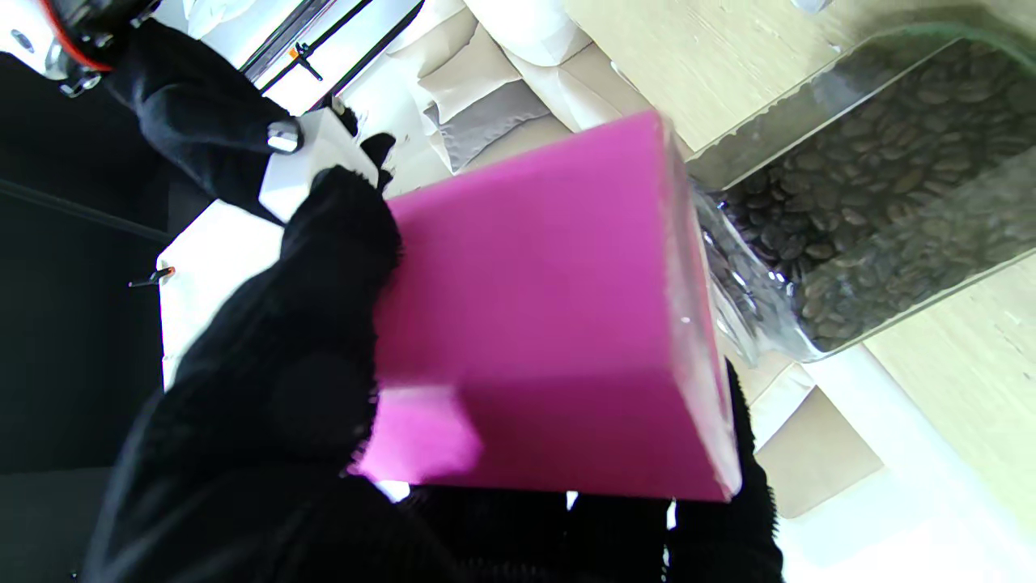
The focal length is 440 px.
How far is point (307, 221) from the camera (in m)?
0.078
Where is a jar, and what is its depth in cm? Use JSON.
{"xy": [864, 197], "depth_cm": 16.5}
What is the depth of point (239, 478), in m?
0.052
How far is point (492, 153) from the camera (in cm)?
77.6
